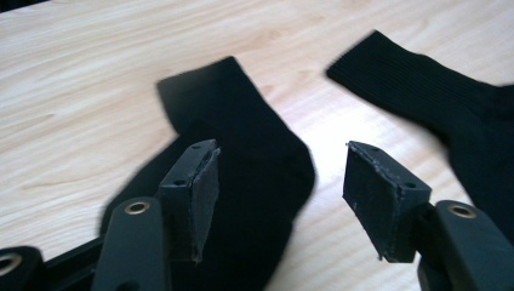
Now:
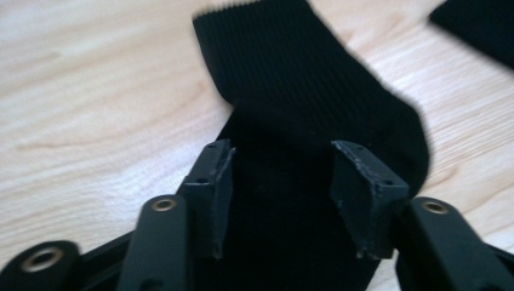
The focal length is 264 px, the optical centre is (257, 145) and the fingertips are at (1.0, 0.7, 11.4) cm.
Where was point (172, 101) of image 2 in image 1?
[142, 144]
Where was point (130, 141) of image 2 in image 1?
[110, 176]
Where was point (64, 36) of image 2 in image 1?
[58, 101]
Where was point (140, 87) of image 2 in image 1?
[116, 136]
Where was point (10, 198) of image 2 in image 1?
[17, 225]
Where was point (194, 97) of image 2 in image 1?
[158, 140]
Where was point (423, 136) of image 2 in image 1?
[311, 164]
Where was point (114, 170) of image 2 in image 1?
[99, 197]
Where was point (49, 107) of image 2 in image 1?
[46, 155]
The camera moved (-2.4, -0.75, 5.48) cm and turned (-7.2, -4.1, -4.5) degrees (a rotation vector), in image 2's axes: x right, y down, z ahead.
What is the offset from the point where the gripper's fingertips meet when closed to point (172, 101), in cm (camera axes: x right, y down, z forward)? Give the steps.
Same point in image 1: (142, 144)
Lens distortion: small
Corrected for the turn = (142, 144) rotated by (7.2, 4.1, 4.5) degrees = (164, 103)
Parallax in x = 164 - 172 = -8 px, too small to triangulate
Depth ≈ 14.1 cm
Right of the camera = (x - centre x) * depth / focal length = (172 - 257) * 14.1 / 264 = -4.5 cm
Down from the camera = (y - centre y) * depth / focal length = (101 - 145) * 14.1 / 264 = -2.4 cm
From the fingertips = (right, down, depth) - fingertips = (-4.5, -2.4, 14.1) - (1.0, 0.7, 11.4) = (-5.5, -3.1, 2.7) cm
Between the fingers? no
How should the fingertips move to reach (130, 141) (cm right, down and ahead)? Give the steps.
Same point in image 1: (110, 176)
Lens distortion: small, but the point shifts too little to triangulate reliably
Depth ≈ 13.2 cm
Right of the camera = (x - centre x) * depth / focal length = (130 - 257) * 13.2 / 264 = -6.3 cm
Down from the camera = (y - centre y) * depth / focal length = (141 - 145) * 13.2 / 264 = -0.2 cm
From the fingertips = (right, down, depth) - fingertips = (-6.3, -0.2, 13.2) - (1.0, 0.7, 11.4) = (-7.3, -0.9, 1.8) cm
Between the fingers? no
